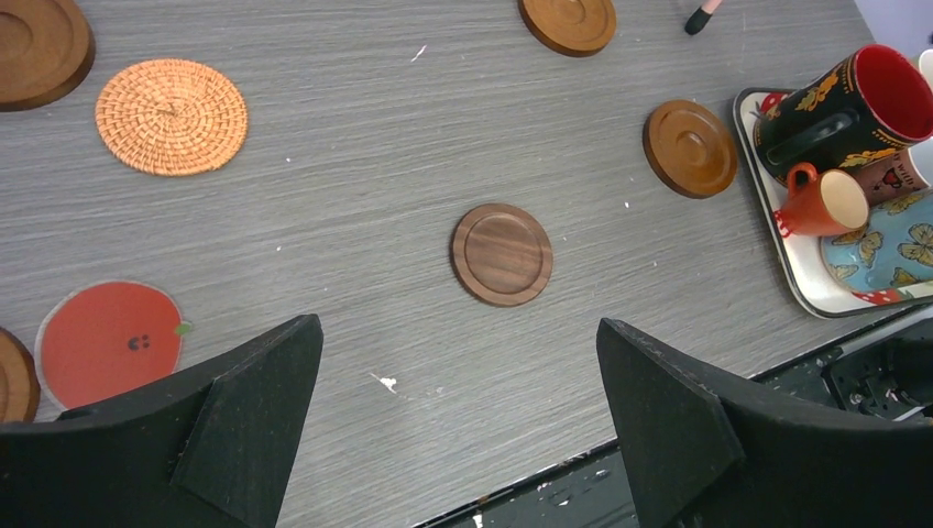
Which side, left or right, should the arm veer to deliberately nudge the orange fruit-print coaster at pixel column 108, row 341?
Left.
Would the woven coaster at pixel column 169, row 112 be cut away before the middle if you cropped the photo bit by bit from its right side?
No.
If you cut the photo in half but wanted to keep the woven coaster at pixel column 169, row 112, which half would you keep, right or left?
Left.
